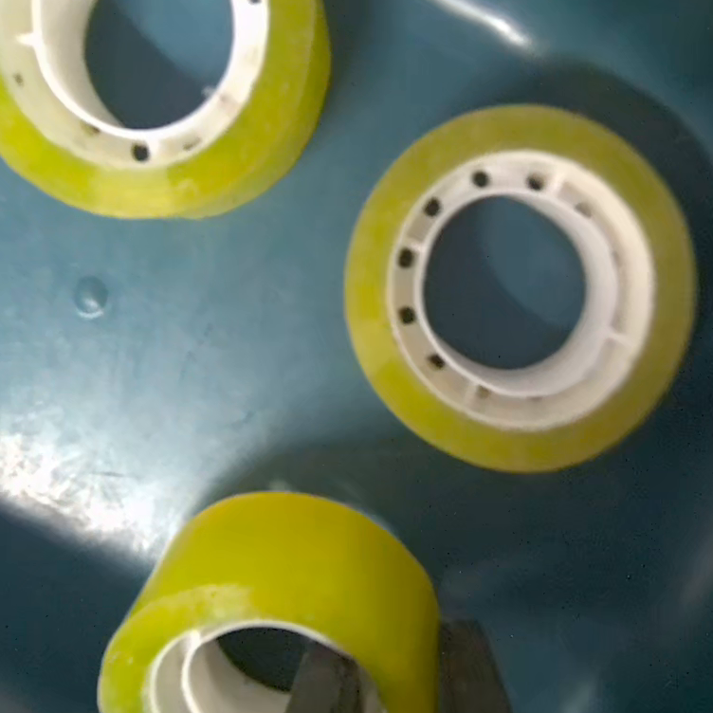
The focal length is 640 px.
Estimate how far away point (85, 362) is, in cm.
10.7
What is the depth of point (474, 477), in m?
0.108
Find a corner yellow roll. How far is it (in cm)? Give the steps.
Position in the image: (668, 323)
Endpoints: (363, 208), (680, 367)
Apparent size = sqrt((680 - 363)^2 + (367 - 208)^2) = 355 px
True size: about 4.9 cm
Distance from the camera = focal length * true size / apparent size = 640 * 4.9 / 355 = 8.8 cm
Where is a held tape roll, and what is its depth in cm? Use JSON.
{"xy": [284, 570], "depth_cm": 8.5}
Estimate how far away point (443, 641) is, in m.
0.088
